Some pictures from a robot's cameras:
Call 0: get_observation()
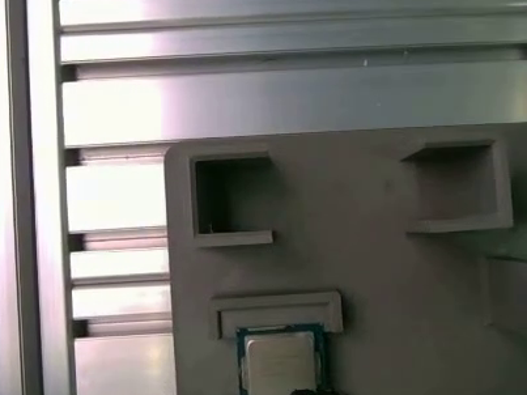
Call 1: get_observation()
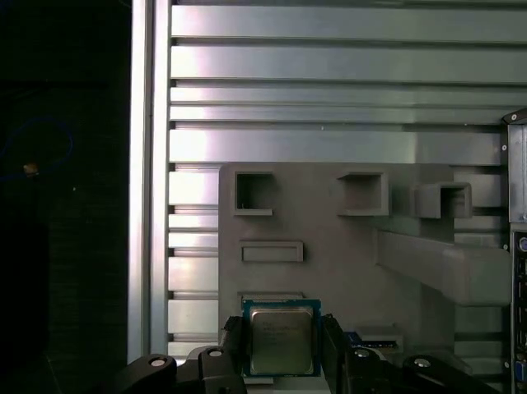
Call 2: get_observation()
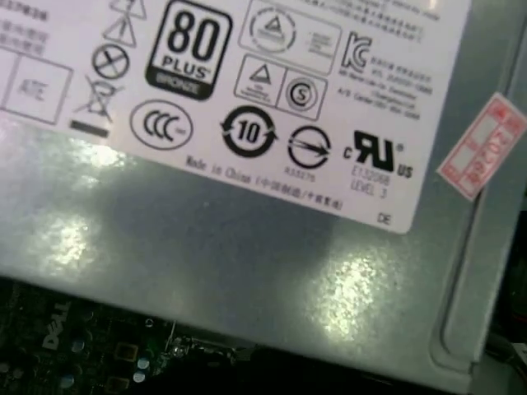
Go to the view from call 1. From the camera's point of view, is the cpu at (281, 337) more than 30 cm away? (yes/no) no
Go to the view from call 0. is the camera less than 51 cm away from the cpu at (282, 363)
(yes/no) yes
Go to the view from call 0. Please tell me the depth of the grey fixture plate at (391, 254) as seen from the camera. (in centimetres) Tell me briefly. The grey fixture plate at (391, 254) sits about 23.4 cm away.
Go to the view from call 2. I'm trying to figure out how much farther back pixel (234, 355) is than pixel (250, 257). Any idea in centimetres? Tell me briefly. My estimate is 13.7 cm.
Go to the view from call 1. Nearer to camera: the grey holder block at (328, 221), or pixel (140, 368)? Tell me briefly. Pixel (140, 368) is closer to the camera.
